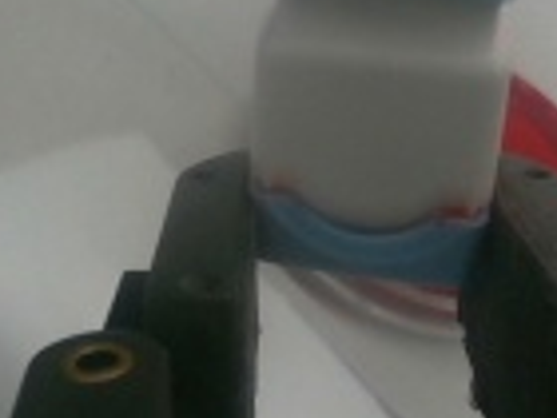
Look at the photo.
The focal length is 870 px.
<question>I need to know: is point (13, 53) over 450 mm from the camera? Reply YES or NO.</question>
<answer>NO.</answer>
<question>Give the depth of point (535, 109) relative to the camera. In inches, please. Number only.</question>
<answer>8.2</answer>
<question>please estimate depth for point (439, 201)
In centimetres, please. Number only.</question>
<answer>8.6</answer>
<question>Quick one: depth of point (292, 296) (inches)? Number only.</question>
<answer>6.9</answer>
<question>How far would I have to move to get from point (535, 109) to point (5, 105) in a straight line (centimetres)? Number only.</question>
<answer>12.3</answer>
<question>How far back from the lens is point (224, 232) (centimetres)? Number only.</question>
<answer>8.4</answer>
